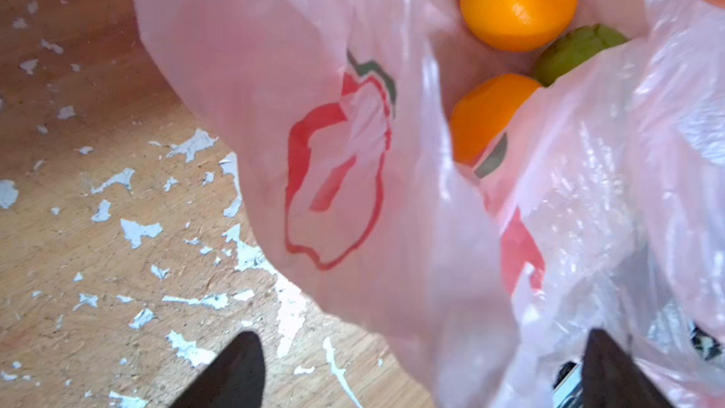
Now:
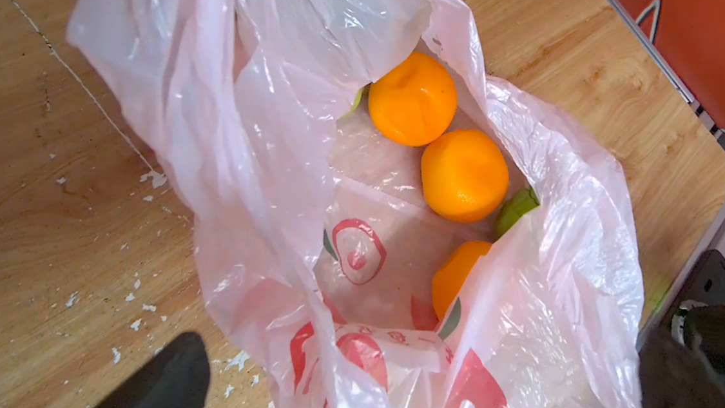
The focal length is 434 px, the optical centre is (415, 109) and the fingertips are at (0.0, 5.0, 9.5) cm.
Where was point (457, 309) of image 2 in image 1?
[502, 145]
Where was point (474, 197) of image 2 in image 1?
[534, 16]
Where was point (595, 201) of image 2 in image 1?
[721, 46]
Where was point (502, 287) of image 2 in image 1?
[562, 132]
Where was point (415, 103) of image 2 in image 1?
out of view
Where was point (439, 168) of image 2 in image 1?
out of view
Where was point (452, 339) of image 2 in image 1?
[492, 179]
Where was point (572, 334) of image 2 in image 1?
[662, 202]
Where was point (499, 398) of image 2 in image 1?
[537, 261]
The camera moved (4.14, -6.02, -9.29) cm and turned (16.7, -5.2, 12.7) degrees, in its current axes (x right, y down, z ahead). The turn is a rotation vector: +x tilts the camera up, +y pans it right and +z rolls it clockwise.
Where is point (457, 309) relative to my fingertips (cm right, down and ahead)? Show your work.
In image 1: (502, 145)
Lens distortion: small
Without the rotation = (502, 145) rotated by (-16.7, 5.2, -12.7) degrees = (572, 254)
Parallax in x = 572 − 457 = 115 px
Pixels from centre = 572 − 415 = 157 px
Depth = (focal length × move right − pixels from centre × move ahead) / parallax = (434 × 4.14 − 157 × (-9.29)) / 115 = (1796.76 − (-1458.53)) / 115 = 3255.29 / 115 = 28.3 cm
Right of the camera ≈ 2.7 cm
Down from the camera ≈ 12.2 cm
From the fingertips = (right, down, depth) − fingertips = (2.7, 12.2, 28.3) − (0.0, 5.0, 9.5) = (2.7, 7.2, 18.8) cm
Between the fingers? no
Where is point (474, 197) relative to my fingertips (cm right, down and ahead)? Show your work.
In image 1: (534, 16)
Lens distortion: small
Without the rotation = (534, 16) rotated by (-16.7, 5.2, -12.7) degrees = (564, 114)
Parallax in x = 564 − 474 = 90 px
Pixels from centre = 564 − 415 = 149 px
Depth = (focal length × move right − pixels from centre × move ahead) / parallax = (434 × 4.14 − 149 × (-9.29)) / 90 = (1796.76 − (-1384.21)) / 90 = 3180.97 / 90 = 35.3 cm
Right of the camera ≈ 4.8 cm
Down from the camera ≈ 6.7 cm
From the fingertips = (right, down, depth) − fingertips = (4.8, 6.7, 35.3) − (0.0, 5.0, 9.5) = (4.8, 1.7, 25.8) cm
Between the fingers? no
